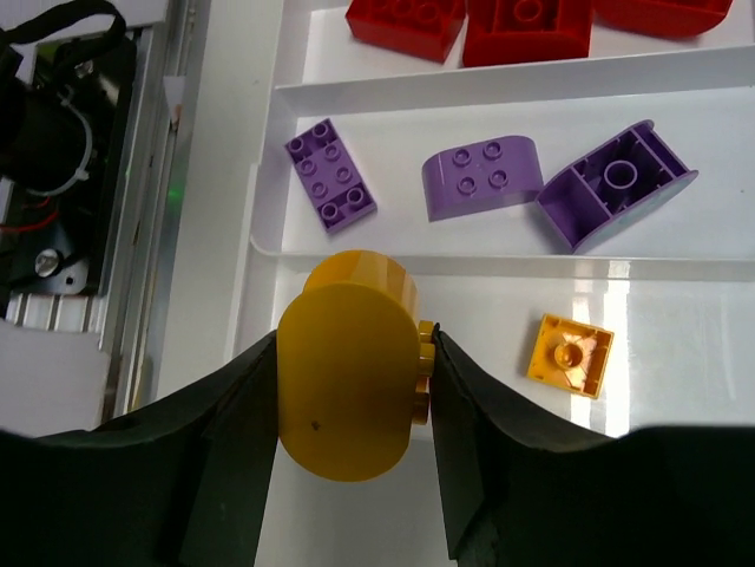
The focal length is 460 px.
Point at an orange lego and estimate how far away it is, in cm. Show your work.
Location: (570, 357)
Edge pixels: (561, 388), (580, 322)
Span in pixels = sqrt((580 - 561)**2 + (388 - 322)**2) = 69 px
Physical span ~ 3.2 cm
Distance from the camera = focal length * physical span / span in pixels = 460 * 3.2 / 69 = 21.3 cm
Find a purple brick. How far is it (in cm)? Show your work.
Location: (493, 174)
Edge pixels: (425, 188), (538, 164)
Span in pixels = sqrt((538 - 425)**2 + (188 - 164)**2) = 116 px
Physical span ~ 6.0 cm
Distance from the camera = focal length * physical span / span in pixels = 460 * 6.0 / 116 = 23.8 cm
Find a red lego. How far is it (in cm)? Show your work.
Location: (510, 30)
Edge pixels: (467, 33), (590, 33)
Span in pixels = 590 - 467 = 123 px
Physical span ~ 6.1 cm
Distance from the camera = focal length * physical span / span in pixels = 460 * 6.1 / 123 = 22.8 cm
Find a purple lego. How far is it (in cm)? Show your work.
Location: (342, 200)
Edge pixels: (305, 189), (353, 164)
Span in pixels = sqrt((353 - 305)**2 + (189 - 164)**2) = 54 px
Physical span ~ 3.0 cm
Distance from the camera = focal length * physical span / span in pixels = 460 * 3.0 / 54 = 25.6 cm
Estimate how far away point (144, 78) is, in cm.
34.2
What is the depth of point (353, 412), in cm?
12.3
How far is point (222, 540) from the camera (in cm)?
6.6
